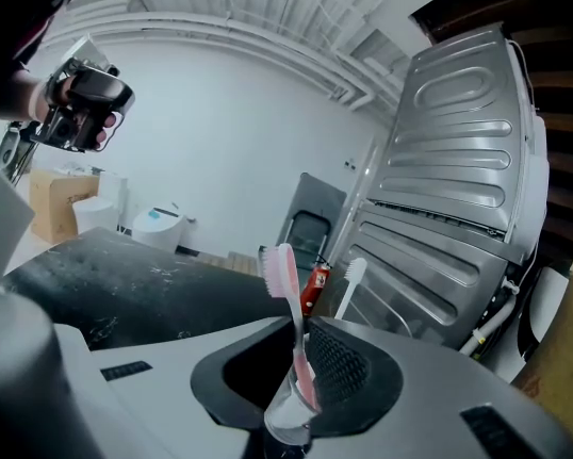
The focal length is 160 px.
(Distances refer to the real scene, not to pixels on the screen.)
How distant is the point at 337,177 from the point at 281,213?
88.3 cm

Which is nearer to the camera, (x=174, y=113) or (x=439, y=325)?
(x=439, y=325)

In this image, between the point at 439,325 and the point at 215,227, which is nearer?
the point at 439,325

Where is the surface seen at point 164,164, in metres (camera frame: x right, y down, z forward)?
(-1.464, -0.775, 1.639)

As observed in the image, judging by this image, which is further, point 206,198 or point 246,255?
point 246,255

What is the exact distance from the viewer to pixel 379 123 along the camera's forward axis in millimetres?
1928

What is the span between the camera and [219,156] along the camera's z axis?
173.5cm

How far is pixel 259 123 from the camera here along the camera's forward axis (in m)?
1.704

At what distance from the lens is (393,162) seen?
484 mm

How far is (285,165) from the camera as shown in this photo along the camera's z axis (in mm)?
1865

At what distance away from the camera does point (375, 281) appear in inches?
17.30

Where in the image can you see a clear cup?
[289, 416]

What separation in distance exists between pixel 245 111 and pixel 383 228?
198.6 centimetres

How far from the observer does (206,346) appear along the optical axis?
0.209 feet

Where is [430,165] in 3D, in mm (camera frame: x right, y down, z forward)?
(407, -190, 341)

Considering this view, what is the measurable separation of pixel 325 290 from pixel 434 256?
47.2 centimetres

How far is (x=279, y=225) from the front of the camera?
6.573 feet

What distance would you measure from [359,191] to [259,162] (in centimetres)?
139.8
